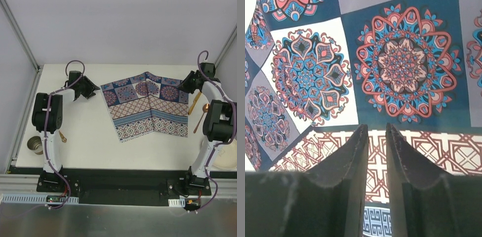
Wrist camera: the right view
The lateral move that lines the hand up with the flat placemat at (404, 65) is 2.4 centimeters to the right.
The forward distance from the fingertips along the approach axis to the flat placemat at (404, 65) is 8.7 centimeters.
